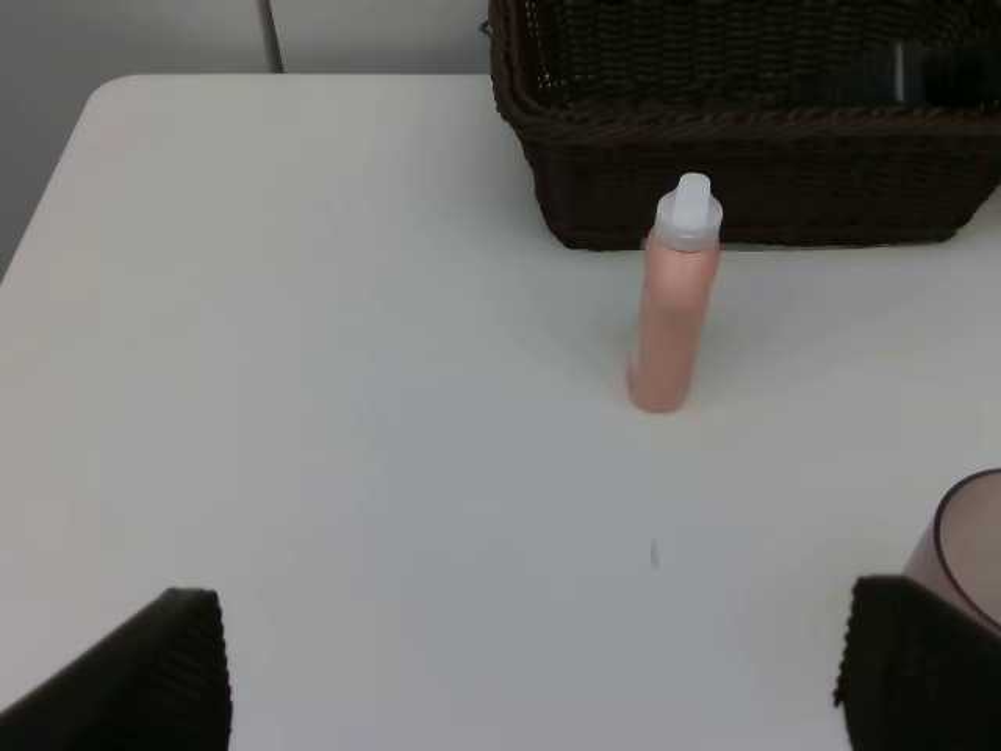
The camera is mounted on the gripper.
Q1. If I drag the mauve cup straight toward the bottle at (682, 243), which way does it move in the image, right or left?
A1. left

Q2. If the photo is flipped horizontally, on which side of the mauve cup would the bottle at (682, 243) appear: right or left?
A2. right

